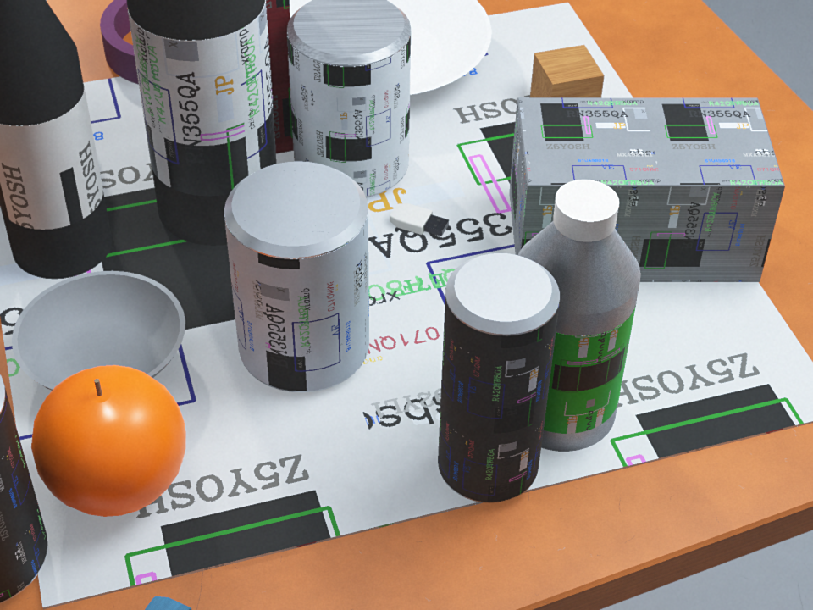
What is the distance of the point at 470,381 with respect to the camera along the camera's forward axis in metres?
0.670

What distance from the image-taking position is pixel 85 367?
79.3 centimetres

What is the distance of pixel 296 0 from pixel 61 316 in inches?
12.91

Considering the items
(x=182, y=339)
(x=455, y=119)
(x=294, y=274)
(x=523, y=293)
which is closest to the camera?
(x=523, y=293)

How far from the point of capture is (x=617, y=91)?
0.984 m

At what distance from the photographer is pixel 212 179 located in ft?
2.731

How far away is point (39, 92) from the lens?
75.4 centimetres

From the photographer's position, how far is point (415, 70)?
39.03 inches

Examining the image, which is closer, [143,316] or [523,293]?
[523,293]

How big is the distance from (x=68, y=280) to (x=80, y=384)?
131 millimetres

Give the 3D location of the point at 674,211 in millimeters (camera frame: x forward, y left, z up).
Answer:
(811, -153, 53)

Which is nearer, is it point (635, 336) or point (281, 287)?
point (281, 287)

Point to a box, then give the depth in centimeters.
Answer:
(660, 175), 80.3 centimeters

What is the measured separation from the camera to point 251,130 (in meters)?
0.822

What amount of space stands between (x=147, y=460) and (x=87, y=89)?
37.8 centimetres

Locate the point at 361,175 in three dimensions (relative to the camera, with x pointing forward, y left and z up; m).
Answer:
(0.883, 0.028, 0.080)

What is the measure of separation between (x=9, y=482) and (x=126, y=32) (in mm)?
469

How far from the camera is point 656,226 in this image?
0.819 meters
